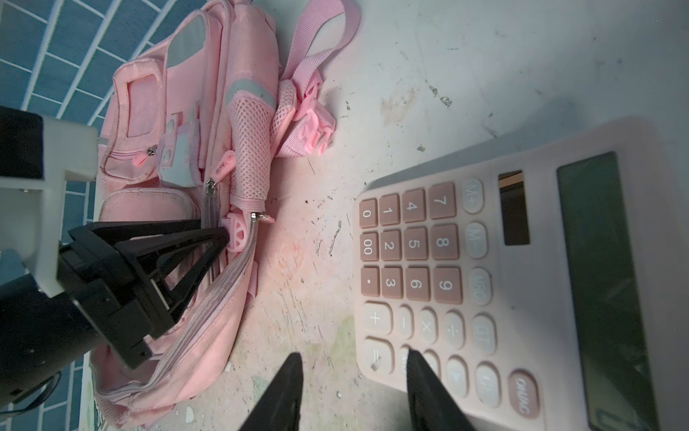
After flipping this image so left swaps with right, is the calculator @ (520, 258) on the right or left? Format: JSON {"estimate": "left"}
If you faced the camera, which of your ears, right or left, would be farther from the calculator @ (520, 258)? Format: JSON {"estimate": "right"}
